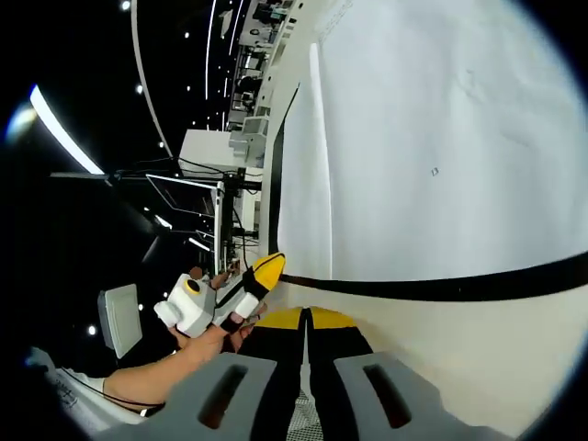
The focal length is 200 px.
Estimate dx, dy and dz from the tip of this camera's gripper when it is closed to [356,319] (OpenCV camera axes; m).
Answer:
(0.028, -0.006, -0.023)

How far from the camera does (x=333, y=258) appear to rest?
11.8 centimetres

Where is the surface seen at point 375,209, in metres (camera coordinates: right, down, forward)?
(0.033, -0.007, 0.083)

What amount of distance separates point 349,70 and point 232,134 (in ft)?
13.036

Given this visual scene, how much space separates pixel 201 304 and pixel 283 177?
0.226 metres

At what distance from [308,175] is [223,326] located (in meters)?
0.215

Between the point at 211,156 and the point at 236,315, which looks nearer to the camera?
the point at 236,315

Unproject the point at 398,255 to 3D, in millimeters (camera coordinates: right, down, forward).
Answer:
(38, 12, 69)

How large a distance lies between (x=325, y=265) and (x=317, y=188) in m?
0.060

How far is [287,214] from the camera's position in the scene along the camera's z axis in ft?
0.839

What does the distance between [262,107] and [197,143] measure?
221.2cm

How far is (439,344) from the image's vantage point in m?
0.049

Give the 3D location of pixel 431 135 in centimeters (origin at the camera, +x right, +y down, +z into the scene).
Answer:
(4.5, -3.1, 5.2)

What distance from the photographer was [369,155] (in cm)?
8.7

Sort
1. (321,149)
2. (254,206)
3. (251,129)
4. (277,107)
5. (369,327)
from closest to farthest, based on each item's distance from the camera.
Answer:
(369,327)
(321,149)
(277,107)
(254,206)
(251,129)

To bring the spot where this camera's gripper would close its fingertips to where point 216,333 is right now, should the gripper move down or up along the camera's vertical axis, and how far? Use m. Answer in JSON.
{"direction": "down", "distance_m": 0.087}

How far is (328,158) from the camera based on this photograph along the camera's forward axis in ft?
0.435

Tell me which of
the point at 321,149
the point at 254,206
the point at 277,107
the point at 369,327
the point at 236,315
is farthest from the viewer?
the point at 254,206

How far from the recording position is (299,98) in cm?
25.0

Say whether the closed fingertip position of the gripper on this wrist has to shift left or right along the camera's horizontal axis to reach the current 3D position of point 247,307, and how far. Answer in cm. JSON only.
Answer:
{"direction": "left", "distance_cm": 7.2}

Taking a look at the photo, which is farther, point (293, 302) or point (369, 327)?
point (293, 302)

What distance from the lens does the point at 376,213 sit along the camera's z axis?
8.3 centimetres

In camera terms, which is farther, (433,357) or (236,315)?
(236,315)

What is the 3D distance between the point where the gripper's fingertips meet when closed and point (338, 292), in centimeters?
2.6

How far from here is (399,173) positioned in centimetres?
6.9

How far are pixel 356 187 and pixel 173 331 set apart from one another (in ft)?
0.980

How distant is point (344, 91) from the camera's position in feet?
0.360
